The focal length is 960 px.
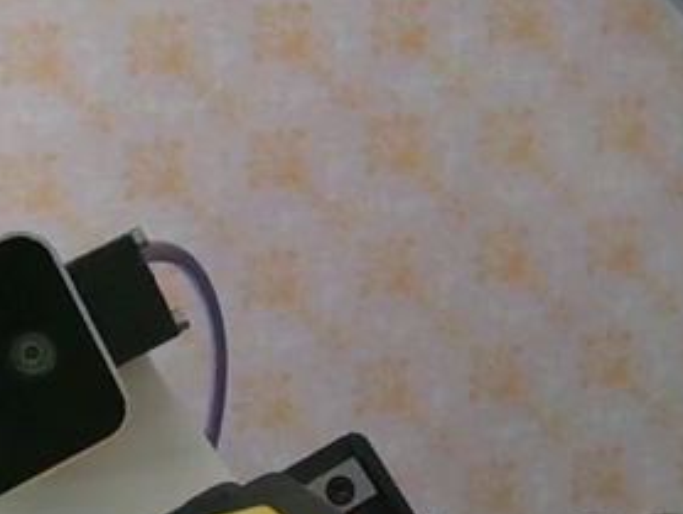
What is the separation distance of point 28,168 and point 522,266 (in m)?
0.393

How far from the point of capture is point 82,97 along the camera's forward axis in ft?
2.402

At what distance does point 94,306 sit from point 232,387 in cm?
57.5

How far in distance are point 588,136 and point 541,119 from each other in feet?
0.136

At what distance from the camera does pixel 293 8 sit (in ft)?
2.504

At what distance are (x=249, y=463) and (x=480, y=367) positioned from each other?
0.201 meters

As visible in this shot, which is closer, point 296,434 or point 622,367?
point 296,434

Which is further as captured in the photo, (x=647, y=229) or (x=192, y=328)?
(x=647, y=229)

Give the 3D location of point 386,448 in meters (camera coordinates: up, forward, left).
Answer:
(-0.154, 0.764, -0.036)

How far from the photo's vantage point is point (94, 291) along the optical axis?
17.7 cm

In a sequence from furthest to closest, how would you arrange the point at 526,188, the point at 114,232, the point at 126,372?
the point at 526,188 → the point at 114,232 → the point at 126,372

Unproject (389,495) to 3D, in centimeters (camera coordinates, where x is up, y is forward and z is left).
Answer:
(-4.8, 19.0, -1.0)

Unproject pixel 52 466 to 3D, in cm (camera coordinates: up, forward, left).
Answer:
(-3.8, 16.8, 5.2)

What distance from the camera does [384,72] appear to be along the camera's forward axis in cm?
77.4

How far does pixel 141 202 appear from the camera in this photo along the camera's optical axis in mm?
736

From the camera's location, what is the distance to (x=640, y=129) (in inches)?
31.89

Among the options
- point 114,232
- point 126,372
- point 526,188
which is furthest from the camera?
point 526,188

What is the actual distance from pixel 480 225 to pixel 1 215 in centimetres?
37.2

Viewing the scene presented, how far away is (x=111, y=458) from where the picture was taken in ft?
0.570

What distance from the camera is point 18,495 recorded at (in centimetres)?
16.7

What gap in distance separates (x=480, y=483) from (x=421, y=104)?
30.6 centimetres

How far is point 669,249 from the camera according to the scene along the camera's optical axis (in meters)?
0.812
